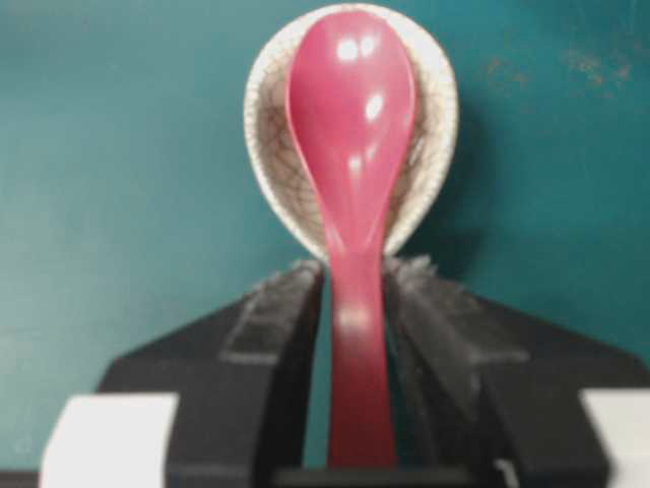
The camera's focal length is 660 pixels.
<question>Could you check if the handle located at (358, 337) is closer to the camera than 30 centimeters? Write 1 for yes and 0 for no.</question>
<answer>1</answer>
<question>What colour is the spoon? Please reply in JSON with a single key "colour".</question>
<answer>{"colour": "pink"}</answer>
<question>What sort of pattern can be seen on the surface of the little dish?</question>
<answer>A crackled web of fine dark lines</answer>
<question>Range to the point at (557, 82)?</question>
<answer>Approximately 22.8 centimeters.</answer>
<question>Depth reading at the point at (306, 243)?</question>
<answer>Approximately 18.5 centimeters.</answer>
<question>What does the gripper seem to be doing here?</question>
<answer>It seems to be picking up a spoon from a small dish or placing it there.</answer>
<question>depth from camera for the point at (81, 376)</question>
<answer>Approximately 19.2 centimeters.</answer>
